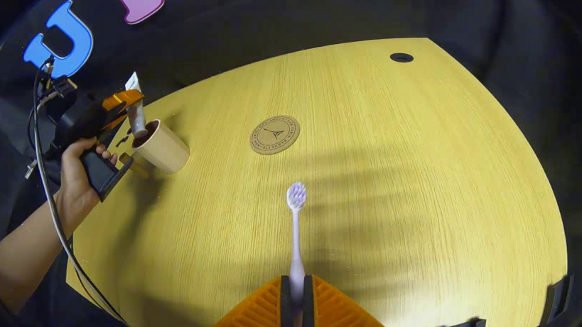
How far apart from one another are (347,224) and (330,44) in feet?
1.751

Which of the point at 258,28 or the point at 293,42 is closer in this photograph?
the point at 258,28

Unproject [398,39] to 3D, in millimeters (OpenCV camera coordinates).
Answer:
(299, -404, 502)

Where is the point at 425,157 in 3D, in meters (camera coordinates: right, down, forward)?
(0.192, -0.013, 0.288)

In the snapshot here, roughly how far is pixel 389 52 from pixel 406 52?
0.042 meters

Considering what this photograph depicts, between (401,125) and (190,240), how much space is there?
39.8 centimetres

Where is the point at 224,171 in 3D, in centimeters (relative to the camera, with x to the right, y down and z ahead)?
(-11.7, 1.4, 38.8)

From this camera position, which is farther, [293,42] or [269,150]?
[293,42]

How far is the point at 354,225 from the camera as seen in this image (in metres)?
0.264

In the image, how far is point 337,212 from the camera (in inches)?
11.13

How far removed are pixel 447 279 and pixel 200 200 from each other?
0.387 m

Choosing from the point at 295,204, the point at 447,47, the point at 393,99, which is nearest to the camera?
the point at 295,204

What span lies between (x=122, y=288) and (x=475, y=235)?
0.595 metres

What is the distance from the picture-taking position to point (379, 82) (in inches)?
16.24

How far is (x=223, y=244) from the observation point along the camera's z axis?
0.299 m

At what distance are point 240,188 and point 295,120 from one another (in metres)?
0.171

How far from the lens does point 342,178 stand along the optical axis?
31.1cm

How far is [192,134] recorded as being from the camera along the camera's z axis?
19.22 inches

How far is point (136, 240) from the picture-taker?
1.152 ft

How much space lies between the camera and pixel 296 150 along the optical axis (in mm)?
368

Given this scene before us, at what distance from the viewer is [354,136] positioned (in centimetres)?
35.0

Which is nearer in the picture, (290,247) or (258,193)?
(290,247)

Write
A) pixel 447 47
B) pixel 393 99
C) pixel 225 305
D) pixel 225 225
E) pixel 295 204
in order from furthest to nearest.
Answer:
1. pixel 447 47
2. pixel 393 99
3. pixel 225 225
4. pixel 225 305
5. pixel 295 204
